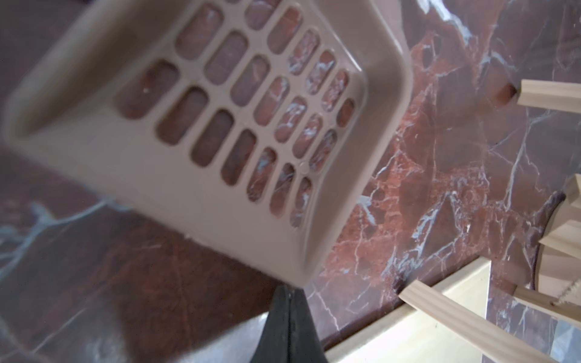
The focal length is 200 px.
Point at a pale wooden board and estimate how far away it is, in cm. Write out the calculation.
Location: (499, 345)
Endpoints: (469, 342), (483, 318)
Apparent size = √((483 - 469)² + (342 - 318)²) = 28 px
Real size ≈ 1.5 cm
Distance from the camera = focal length · real size / apparent size = 200 · 1.5 / 28 = 10.7 cm
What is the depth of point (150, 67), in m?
0.066
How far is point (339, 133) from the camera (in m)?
0.095
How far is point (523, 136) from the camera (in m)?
0.192
